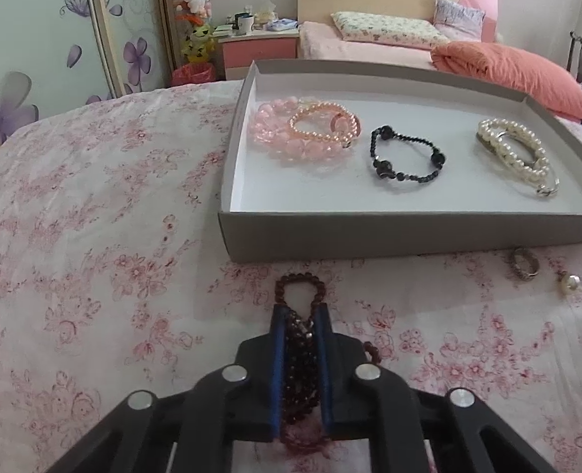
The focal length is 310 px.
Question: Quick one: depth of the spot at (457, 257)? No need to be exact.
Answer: ~0.15 m

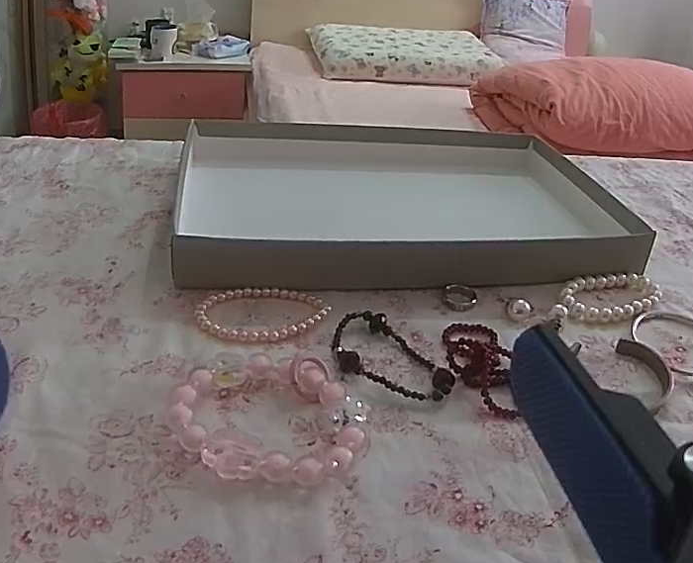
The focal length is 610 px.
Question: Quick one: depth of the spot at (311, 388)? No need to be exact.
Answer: ~0.28 m

